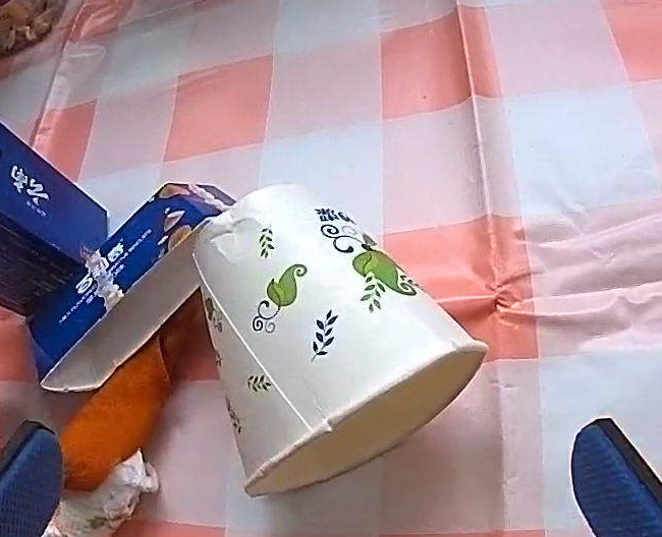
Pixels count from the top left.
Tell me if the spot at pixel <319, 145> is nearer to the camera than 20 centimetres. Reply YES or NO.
NO
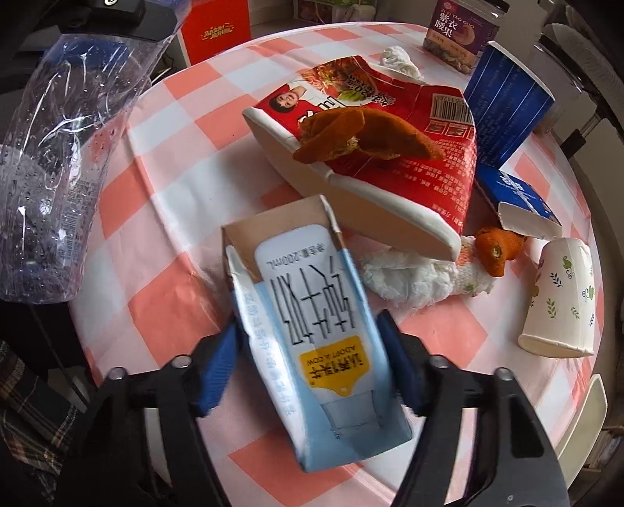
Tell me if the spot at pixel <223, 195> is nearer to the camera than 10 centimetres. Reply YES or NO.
NO
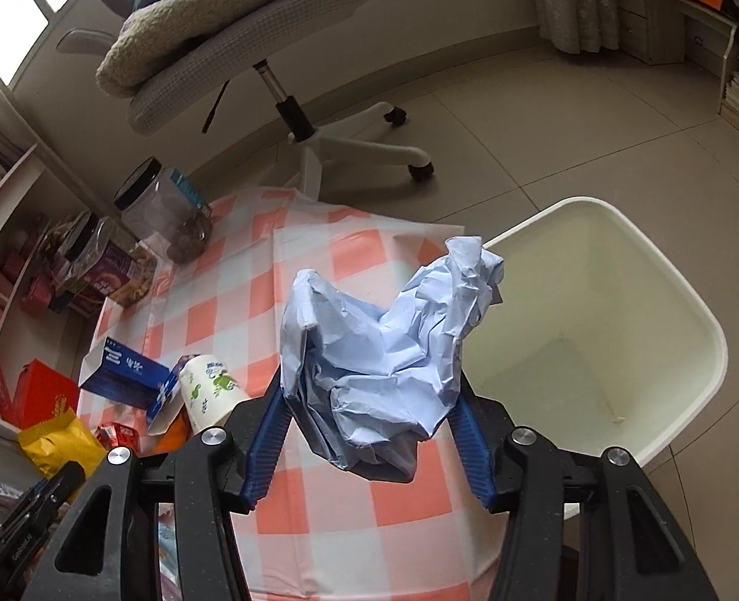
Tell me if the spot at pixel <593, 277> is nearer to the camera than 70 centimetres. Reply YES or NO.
YES
